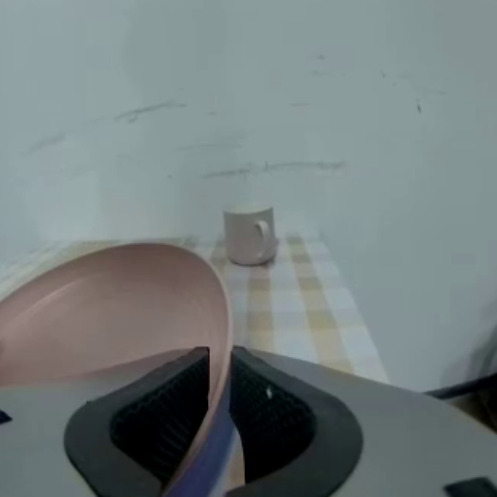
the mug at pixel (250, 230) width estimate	77 mm
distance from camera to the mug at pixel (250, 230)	343 mm
